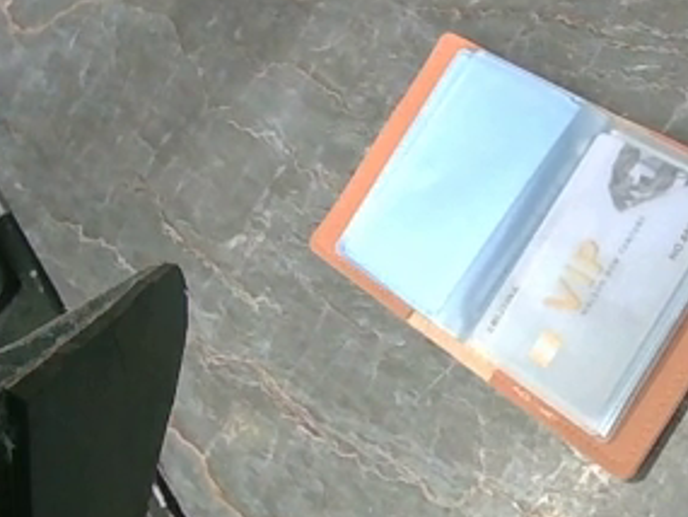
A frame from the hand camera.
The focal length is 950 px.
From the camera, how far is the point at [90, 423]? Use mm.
~119 mm

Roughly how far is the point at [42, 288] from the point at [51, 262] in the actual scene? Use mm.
~14 mm

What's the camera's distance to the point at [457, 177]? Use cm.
~34.9 cm

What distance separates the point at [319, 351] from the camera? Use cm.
~37.5 cm

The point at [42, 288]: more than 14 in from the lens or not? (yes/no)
yes

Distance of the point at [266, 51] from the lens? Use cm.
~44.3 cm

